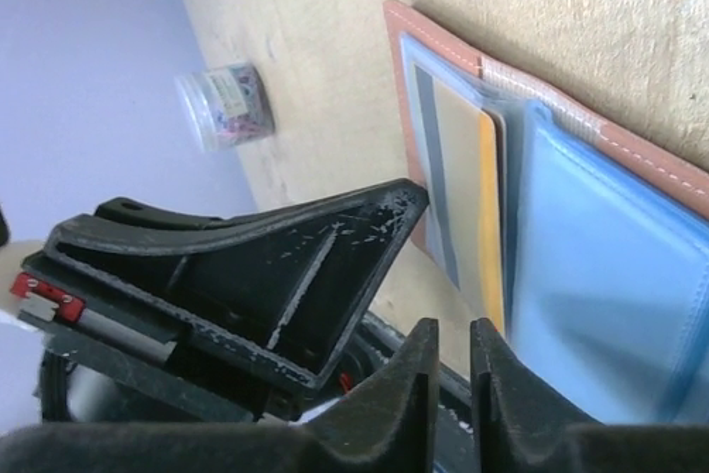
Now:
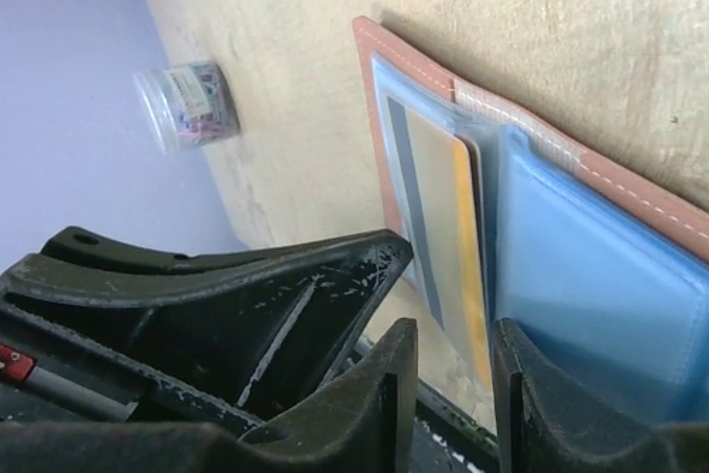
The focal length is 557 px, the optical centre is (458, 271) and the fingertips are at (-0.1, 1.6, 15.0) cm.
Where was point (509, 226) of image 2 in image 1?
[530, 198]
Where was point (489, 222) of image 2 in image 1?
[511, 193]
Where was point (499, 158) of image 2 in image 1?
[523, 132]
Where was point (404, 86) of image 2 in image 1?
[432, 59]
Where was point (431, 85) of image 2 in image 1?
[459, 63]
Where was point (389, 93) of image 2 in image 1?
[416, 62]
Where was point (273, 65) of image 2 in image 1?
[308, 65]
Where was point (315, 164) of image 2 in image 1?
[348, 159]
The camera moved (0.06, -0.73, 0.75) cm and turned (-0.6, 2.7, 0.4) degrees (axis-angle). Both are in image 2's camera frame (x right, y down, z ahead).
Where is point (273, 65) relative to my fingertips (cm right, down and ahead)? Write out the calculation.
In image 1: (308, 65)
Lens distortion: small
Without the rotation = (308, 65) rotated by (0.6, -2.7, -0.4) degrees = (277, 57)
Disparity in y = 57 - 65 = -8 px, too small to triangulate
Estimated depth ≈ 28.6 cm
Right of the camera ≈ -9.6 cm
Down from the camera ≈ -10.7 cm
Offset = (right, down, depth) - fingertips = (-9.6, -10.7, 28.6) - (-0.1, 1.6, 15.0) = (-9.5, -12.3, 13.6) cm
Is that point where the fingertips would close? no
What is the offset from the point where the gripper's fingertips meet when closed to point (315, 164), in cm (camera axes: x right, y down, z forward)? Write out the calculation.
In image 1: (348, 159)
Lens distortion: small
Without the rotation = (348, 159) rotated by (0.6, -2.7, -0.4) degrees = (319, 153)
Disparity in y = 153 - 164 = -11 px
Pixels from centre = 153 - 271 = -118 px
Depth = (focal length · move down - pixels from centre · move ahead) / disparity = (557 · (-0.73) - (-118) · 0.75) / (-11) = (-406.61 - (-88.5)) / (-11) = -318.11 / (-11) = 28.9 cm
Right of the camera = (x - centre x) · depth / focal length = (315 - 458) · 28.9 / 557 = -7.4 cm
Down from the camera = (y - centre y) · depth / focal length = (164 - 271) · 28.9 / 557 = -5.6 cm
Offset = (right, down, depth) - fingertips = (-7.4, -5.6, 28.9) - (-0.1, 1.6, 15.0) = (-7.3, -7.2, 13.9) cm
Is that point where the fingertips would close? no
